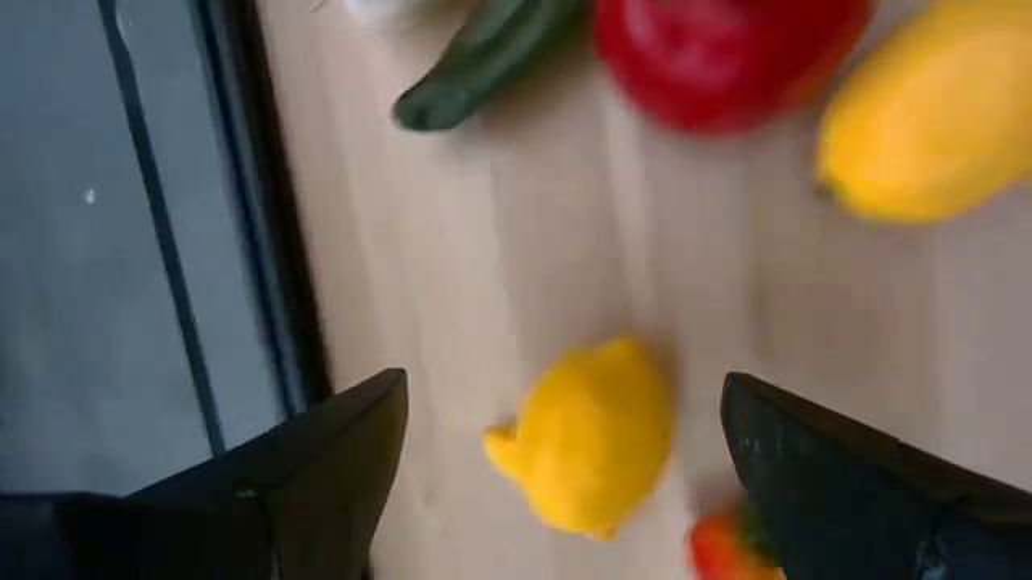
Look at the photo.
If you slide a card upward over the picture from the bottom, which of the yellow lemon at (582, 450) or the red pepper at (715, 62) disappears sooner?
the yellow lemon
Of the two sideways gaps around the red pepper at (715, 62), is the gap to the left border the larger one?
yes
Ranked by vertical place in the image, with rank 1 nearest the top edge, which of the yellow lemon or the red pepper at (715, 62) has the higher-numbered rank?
the yellow lemon
